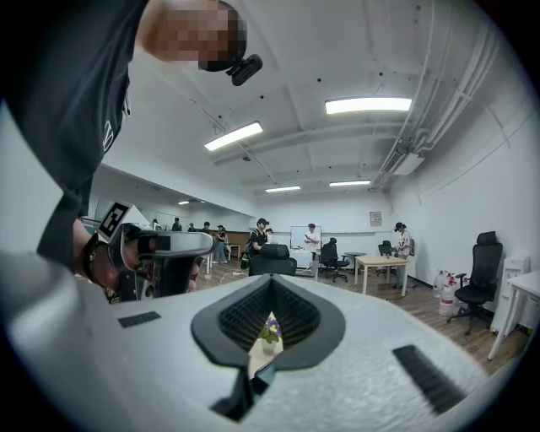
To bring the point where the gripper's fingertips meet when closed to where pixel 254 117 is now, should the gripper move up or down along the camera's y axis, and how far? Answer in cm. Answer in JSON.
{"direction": "up", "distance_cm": 221.9}

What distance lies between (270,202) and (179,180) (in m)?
3.952

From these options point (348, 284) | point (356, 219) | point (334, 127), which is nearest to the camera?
point (334, 127)

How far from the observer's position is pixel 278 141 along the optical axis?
2.922 meters

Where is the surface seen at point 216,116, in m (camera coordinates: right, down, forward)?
(-1.286, -2.249, 2.380)

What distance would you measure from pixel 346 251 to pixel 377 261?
7.577ft

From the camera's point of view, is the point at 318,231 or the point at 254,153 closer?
the point at 254,153

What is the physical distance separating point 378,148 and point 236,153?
403.2 cm

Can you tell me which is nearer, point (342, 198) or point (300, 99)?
point (300, 99)

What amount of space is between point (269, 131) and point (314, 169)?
1991 millimetres

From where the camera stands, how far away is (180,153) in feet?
8.794

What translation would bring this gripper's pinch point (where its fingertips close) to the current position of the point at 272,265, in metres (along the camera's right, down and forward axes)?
(0.018, 0.552, 1.294)

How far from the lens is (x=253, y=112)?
2.343 m

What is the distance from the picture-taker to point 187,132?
8.786ft

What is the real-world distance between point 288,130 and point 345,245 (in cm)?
432.6

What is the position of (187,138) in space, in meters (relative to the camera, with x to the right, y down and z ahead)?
(-2.304, -2.033, 2.806)

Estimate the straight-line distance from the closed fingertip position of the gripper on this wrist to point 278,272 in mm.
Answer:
1389

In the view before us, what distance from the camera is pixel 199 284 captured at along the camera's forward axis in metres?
2.586

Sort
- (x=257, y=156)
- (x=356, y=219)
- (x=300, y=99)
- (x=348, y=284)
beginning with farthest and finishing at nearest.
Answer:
(x=356, y=219)
(x=257, y=156)
(x=348, y=284)
(x=300, y=99)

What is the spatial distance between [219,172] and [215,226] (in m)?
3.162

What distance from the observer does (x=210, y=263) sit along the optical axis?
4.041m

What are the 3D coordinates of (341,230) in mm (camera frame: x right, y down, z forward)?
(2662, 683, 4498)

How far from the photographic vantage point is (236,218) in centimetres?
650.4

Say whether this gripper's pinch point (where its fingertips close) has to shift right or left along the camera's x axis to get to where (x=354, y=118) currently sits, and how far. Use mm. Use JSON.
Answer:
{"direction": "right", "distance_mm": 1817}

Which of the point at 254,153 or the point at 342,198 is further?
the point at 342,198

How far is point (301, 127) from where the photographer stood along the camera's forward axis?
255.6 cm

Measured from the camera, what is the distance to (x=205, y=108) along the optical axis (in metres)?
2.152
